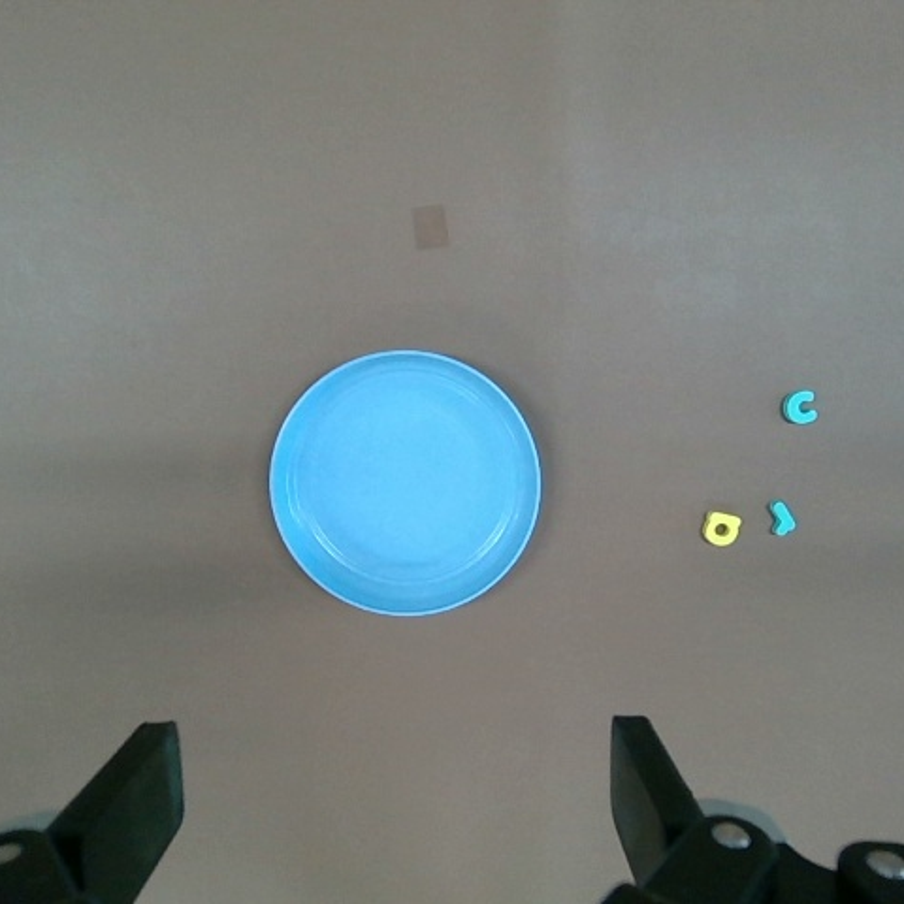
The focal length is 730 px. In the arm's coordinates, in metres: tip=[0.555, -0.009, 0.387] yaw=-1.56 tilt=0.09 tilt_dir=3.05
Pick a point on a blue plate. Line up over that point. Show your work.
Blue plate: at (405, 471)
Spot straight below the gripper: (437, 451)
Offset right in the picture ≈ -0.024 m
Offset up in the picture ≈ -0.015 m
Picture right, in the arm's axes = (cos(yaw), sin(yaw)) = (cos(-1.56), sin(-1.56)) = (0.011, -1.000)
Picture up, in the arm's axes = (-sin(yaw), cos(yaw)) = (1.000, 0.011)
Move = offset right × picture right + offset up × picture up = -0.024 × (0.011, -1.000) + (-0.015) × (1.000, 0.011) = (-0.015, 0.024) m
Goal = tip + move = (0.555, -0.009) + (-0.015, 0.024) = (0.540, 0.015) m
Distance to move = √((-0.015)² + 0.024²) = 0.028 m
Lined up before moving (within 0.02 m)? 0.028 ≥ 0.02, so no
